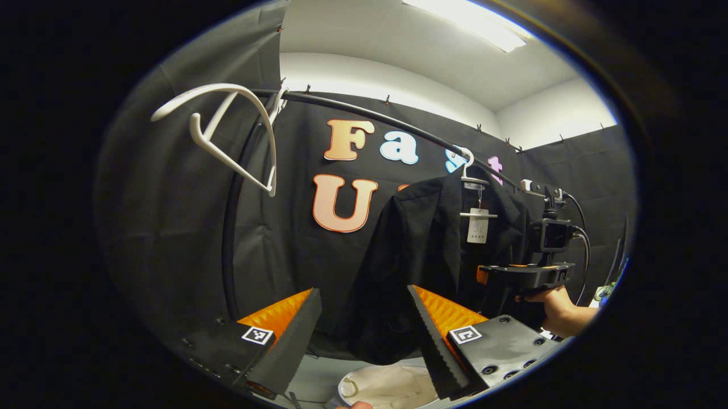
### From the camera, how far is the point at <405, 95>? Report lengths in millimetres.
It's roughly 1492 millimetres from the lens.

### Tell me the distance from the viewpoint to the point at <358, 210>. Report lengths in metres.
It's 0.923 metres away.

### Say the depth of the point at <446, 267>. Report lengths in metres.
About 0.331 metres.

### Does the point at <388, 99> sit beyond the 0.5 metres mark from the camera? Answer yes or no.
yes

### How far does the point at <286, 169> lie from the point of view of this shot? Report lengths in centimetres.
Looks like 89.7 centimetres.

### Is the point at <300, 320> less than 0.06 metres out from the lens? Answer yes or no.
no

